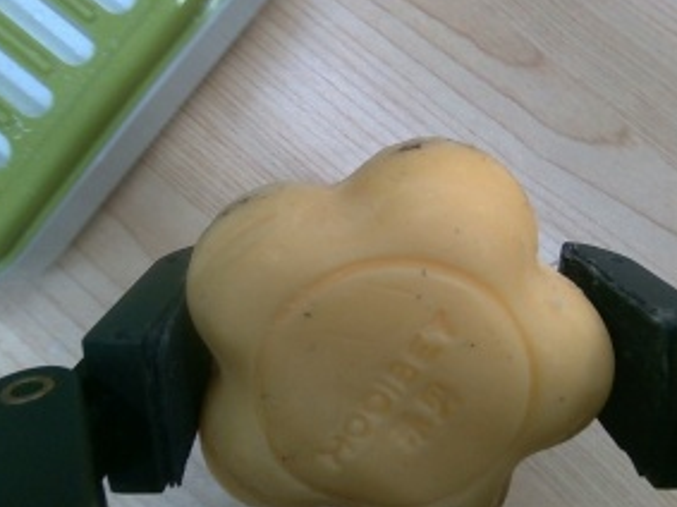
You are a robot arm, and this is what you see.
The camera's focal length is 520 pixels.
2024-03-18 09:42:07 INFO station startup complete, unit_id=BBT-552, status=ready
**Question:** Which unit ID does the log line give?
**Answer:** The unit ID in the log line is BBT-552.

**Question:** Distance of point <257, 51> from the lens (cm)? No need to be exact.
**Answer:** 15

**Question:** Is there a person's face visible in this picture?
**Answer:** No, there's no face in view.

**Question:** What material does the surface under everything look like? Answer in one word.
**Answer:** Wood

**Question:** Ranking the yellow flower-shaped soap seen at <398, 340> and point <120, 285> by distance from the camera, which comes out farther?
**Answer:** point <120, 285>

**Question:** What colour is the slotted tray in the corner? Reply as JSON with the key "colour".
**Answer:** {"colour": "green"}

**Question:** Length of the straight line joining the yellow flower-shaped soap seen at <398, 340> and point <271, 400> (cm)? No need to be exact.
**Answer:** 2

